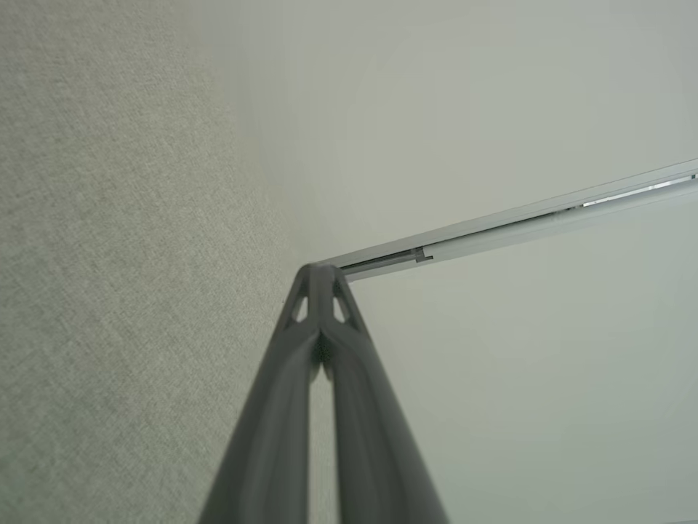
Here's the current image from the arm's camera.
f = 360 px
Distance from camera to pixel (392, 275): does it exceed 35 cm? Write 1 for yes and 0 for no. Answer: 1
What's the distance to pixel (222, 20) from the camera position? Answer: Approx. 56.4 cm.
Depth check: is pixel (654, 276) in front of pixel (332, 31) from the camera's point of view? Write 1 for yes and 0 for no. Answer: 0
